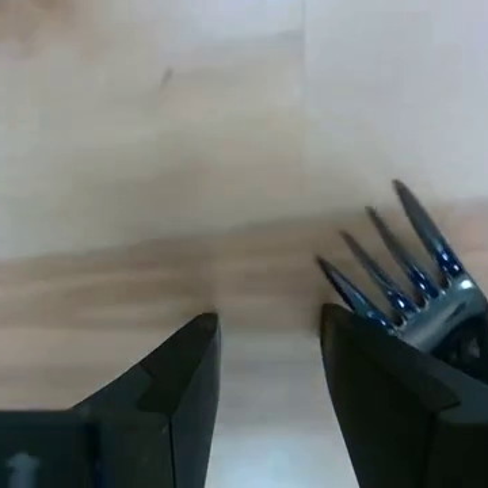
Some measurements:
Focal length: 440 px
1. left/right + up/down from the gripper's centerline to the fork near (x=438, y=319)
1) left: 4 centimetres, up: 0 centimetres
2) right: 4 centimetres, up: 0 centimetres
2
